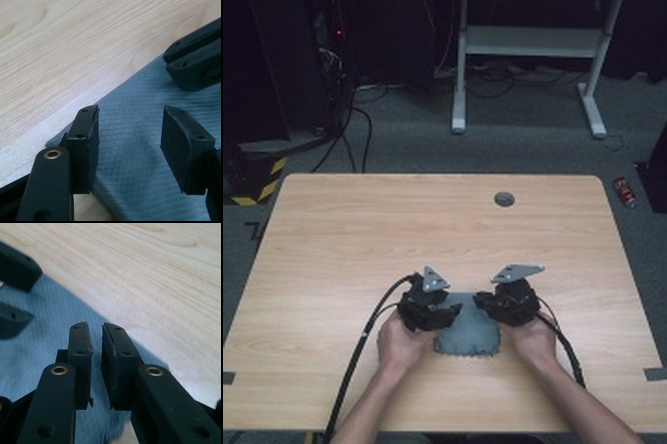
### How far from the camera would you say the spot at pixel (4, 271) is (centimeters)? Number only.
11.2

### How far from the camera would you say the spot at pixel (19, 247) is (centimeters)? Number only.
17.9

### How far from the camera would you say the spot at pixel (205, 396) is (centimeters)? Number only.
11.8

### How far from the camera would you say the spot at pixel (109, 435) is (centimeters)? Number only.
10.5

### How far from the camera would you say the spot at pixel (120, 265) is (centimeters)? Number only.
16.7

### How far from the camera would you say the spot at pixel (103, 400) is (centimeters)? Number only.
10.4

